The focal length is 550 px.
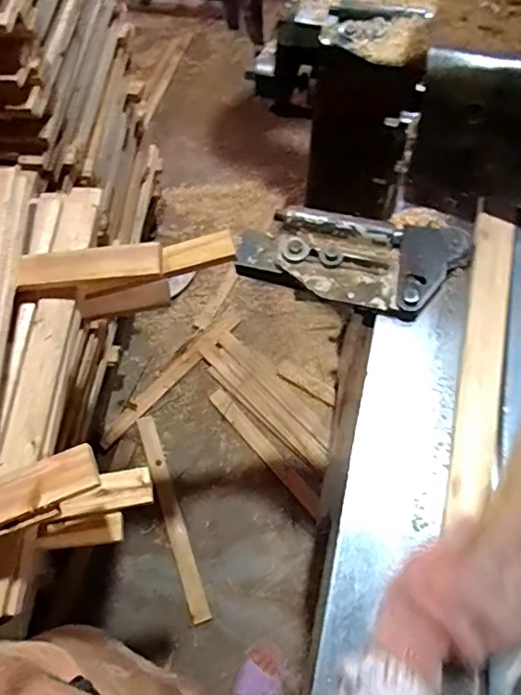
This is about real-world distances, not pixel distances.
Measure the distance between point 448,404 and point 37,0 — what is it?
747mm

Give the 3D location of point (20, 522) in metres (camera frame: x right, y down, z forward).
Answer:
(-0.217, 0.158, 0.496)

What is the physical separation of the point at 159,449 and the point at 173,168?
3.164 ft

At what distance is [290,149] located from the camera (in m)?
1.801

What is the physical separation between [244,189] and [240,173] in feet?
0.253

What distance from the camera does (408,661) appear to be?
44.4 centimetres

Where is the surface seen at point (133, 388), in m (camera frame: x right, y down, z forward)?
(-0.333, 0.106, 1.438)

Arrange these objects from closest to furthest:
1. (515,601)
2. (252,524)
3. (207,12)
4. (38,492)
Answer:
(515,601) < (38,492) < (252,524) < (207,12)

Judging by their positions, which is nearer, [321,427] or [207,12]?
[321,427]

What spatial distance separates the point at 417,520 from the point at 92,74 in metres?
0.940

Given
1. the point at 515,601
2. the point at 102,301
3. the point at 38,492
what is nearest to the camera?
the point at 515,601

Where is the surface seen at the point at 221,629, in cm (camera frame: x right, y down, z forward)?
(-8.5, 61.6, 121.8)

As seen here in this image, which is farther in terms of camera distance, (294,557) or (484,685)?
(294,557)

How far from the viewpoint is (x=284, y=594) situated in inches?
48.82

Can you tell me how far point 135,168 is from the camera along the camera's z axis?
54.02 inches

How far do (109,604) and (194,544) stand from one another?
0.220 m

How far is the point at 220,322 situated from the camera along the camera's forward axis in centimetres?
152.3

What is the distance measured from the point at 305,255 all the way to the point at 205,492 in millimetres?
846

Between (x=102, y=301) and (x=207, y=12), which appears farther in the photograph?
(x=207, y=12)

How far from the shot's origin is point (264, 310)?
154.4 cm

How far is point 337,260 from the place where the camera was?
0.661 m

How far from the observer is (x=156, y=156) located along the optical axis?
1465 mm

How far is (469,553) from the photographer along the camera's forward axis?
46.6 centimetres
